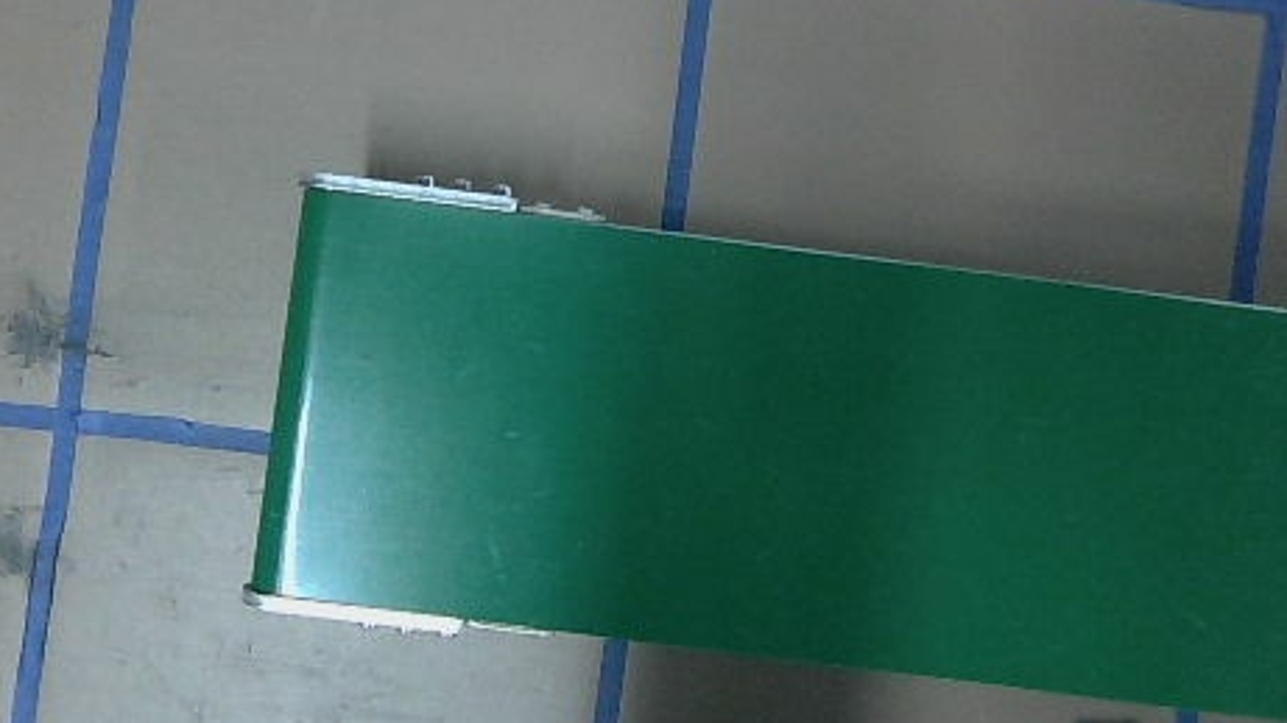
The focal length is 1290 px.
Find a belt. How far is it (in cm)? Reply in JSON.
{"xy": [836, 467], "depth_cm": 47.1}
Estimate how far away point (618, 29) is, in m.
0.546
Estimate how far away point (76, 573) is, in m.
0.541
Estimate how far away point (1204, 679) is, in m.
0.467
